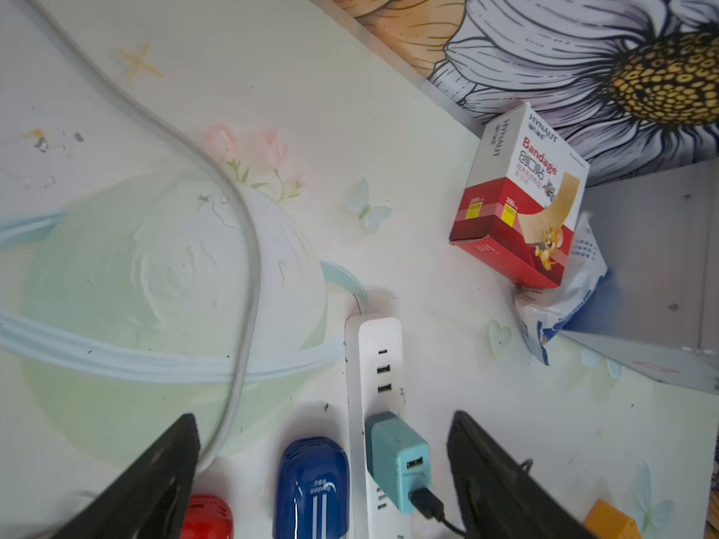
**Question:** Could you estimate how far the surface at <272, 325> is from the camera, in m? Number only.
**Answer:** 0.229

**Question:** Does the camera see the surface at <202, 478> at a greater distance than the surface at <631, 349>?
**Answer:** No.

**Question:** Of the surface at <277, 421> and the surface at <123, 512>, which lies nearer to the camera?
**Answer:** surface at <123, 512>

**Question:** What is the depth value of the surface at <4, 427>, in m? Number only.
**Answer:** 0.156

**Question:** Given 0.1 metres, is the surface at <296, 343> nearer the camera than that?
**Answer:** No.

**Question:** Find the real distance, not the image one, between the surface at <277, 421> and the surface at <631, 349>. I need it in m. Number only.
**Answer:** 0.345

